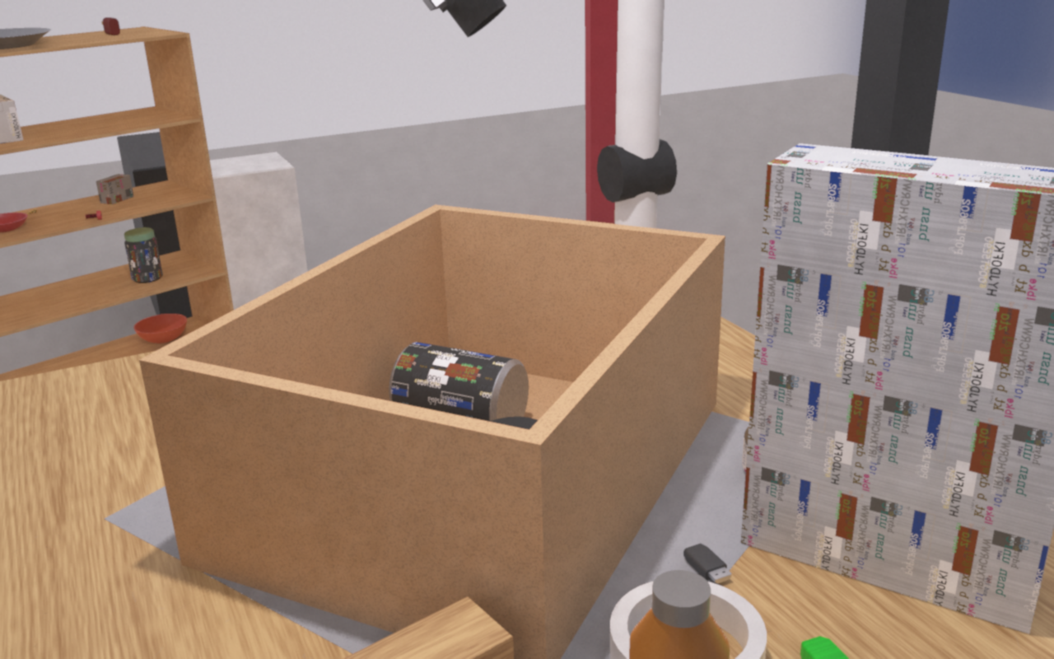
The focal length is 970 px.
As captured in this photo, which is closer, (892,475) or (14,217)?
(892,475)

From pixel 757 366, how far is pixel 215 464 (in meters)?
0.38

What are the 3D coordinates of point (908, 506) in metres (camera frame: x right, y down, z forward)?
(0.254, 0.118, 0.648)

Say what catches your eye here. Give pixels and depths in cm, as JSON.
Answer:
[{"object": "box", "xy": [907, 376], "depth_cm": 61.7}]

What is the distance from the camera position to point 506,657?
55.9 centimetres

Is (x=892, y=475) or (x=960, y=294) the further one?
(x=892, y=475)

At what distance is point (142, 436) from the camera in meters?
0.91

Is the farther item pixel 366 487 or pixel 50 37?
pixel 50 37

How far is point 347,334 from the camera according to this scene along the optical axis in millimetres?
860

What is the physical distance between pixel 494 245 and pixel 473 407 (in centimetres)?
19.2

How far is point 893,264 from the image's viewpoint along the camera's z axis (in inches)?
23.49

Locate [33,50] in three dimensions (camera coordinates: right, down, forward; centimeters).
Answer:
(-90.3, -51.0, 177.8)

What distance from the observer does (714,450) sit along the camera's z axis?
0.86m

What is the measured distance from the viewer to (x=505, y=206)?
382.5cm

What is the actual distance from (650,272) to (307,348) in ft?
1.04

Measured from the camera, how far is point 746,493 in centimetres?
71.4

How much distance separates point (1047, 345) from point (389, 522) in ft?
1.34

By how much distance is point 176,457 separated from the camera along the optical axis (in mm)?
683
